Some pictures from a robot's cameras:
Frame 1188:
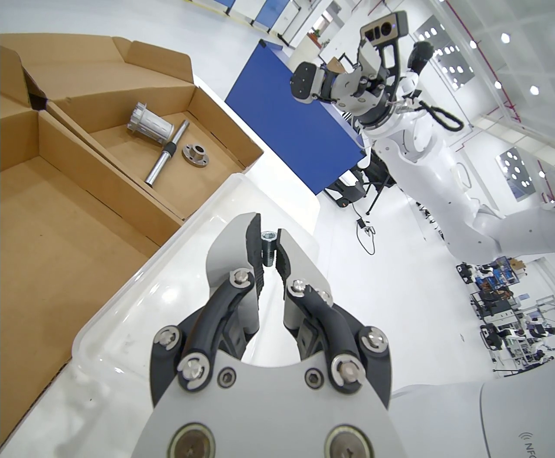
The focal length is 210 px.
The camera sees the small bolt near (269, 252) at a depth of 127 millimeters.
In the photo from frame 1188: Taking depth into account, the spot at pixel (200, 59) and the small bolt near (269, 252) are 2922 millimeters apart.
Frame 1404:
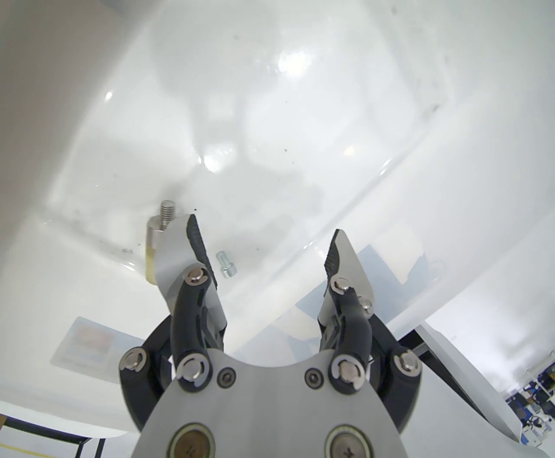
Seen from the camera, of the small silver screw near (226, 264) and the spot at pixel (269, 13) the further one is the small silver screw near (226, 264).
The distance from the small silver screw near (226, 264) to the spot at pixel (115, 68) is 143 millimeters.
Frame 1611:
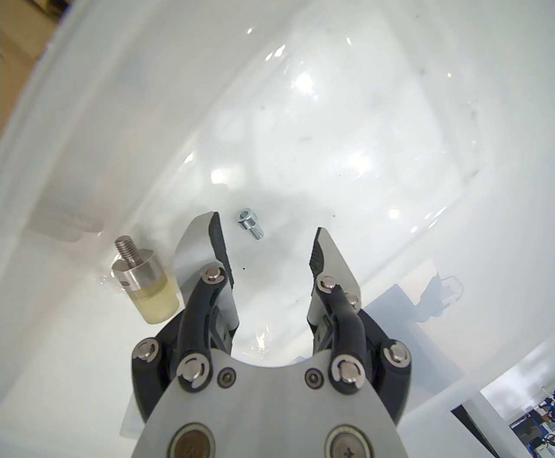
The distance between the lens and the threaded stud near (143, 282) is 124 millimeters.
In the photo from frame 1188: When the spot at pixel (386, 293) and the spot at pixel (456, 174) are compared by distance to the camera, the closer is the spot at pixel (456, 174).
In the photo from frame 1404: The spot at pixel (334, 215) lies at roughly 178 millimeters from the camera.
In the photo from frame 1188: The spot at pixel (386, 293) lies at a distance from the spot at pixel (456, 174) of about 2237 millimeters.
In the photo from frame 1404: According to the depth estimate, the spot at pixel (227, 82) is 117 millimeters from the camera.
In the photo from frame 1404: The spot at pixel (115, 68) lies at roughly 103 millimeters from the camera.
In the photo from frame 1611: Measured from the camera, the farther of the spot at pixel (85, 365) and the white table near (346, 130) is the spot at pixel (85, 365).
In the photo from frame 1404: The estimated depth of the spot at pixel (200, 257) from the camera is 102 millimeters.
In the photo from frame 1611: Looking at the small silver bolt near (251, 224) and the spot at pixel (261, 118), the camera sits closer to the spot at pixel (261, 118).
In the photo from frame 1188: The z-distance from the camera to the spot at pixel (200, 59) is 2186 millimeters.
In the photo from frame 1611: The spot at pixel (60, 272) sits 132 millimeters from the camera.
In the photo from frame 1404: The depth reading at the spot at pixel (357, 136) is 149 millimeters.
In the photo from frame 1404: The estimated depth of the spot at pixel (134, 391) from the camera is 64 millimeters.
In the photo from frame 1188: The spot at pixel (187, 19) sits 2523 millimeters from the camera.
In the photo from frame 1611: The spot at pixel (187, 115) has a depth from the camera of 107 millimeters.
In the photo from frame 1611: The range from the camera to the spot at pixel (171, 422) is 49 millimeters.
